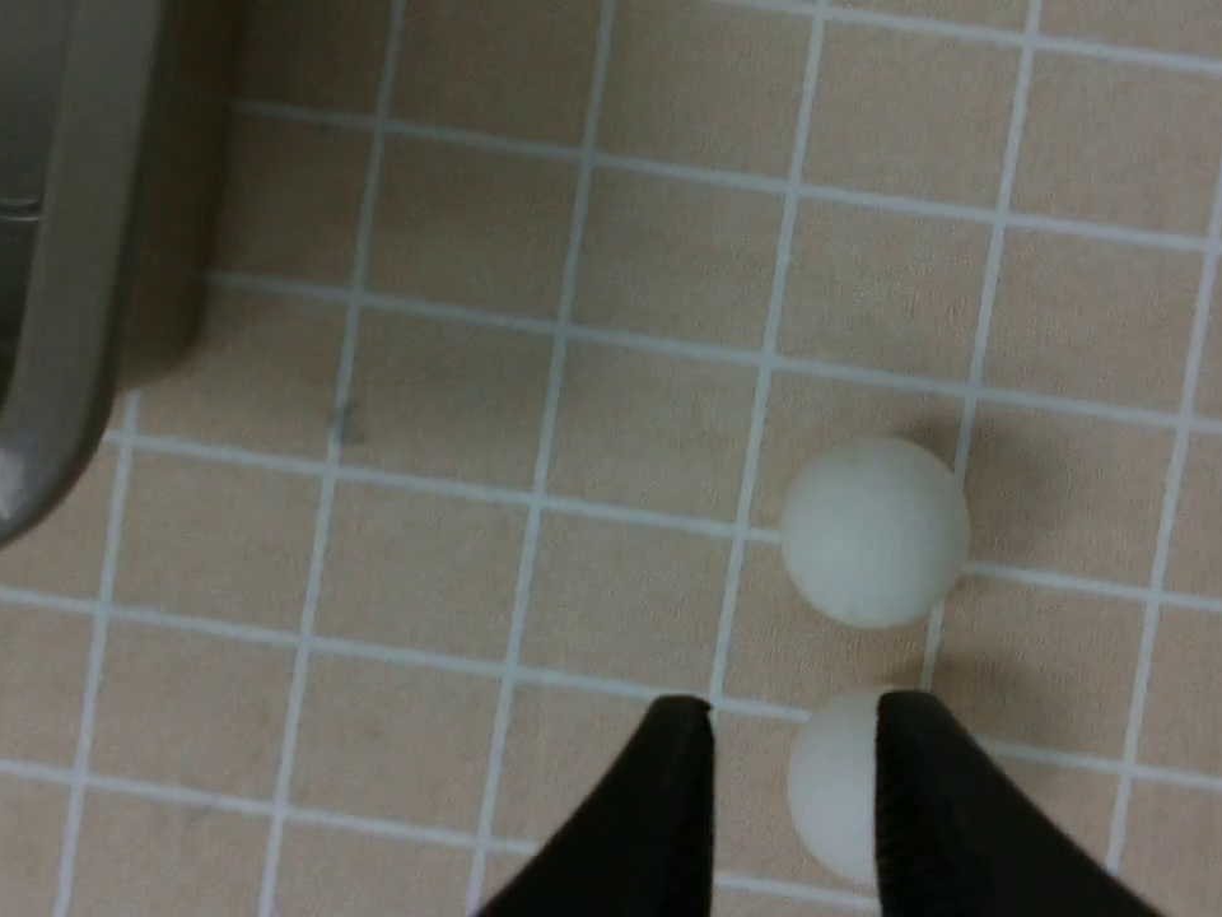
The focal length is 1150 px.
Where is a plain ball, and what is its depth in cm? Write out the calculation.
Pixel: (875, 511)
Edge pixels: (875, 438), (875, 628)
Size in the image = 628 - 438 = 190 px
True size ≈ 3.9 cm
Depth = focal length · true size / size in the image = 1150 · 3.9 / 190 = 23.6 cm
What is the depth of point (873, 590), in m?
0.232
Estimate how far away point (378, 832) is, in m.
0.269
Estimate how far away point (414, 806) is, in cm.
26.8
